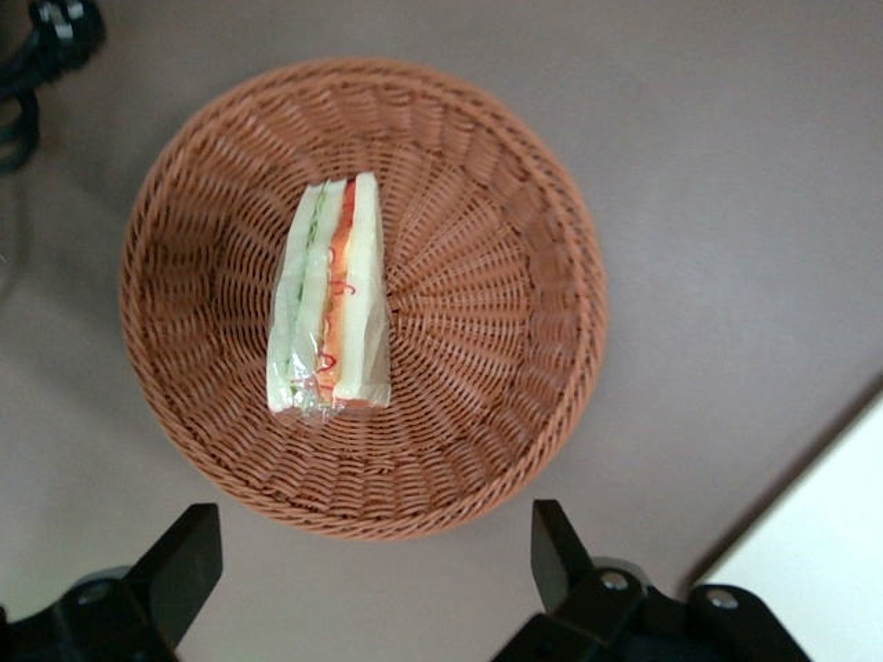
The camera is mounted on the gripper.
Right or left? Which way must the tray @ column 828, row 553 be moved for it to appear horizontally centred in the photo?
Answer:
Left.
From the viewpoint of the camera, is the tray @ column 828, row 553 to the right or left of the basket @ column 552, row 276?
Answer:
Right.
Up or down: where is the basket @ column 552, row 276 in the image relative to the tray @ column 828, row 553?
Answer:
Up.
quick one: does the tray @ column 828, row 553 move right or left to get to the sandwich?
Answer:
Left.
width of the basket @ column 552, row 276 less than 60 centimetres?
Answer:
Yes.
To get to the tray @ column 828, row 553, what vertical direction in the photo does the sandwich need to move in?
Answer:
Down.
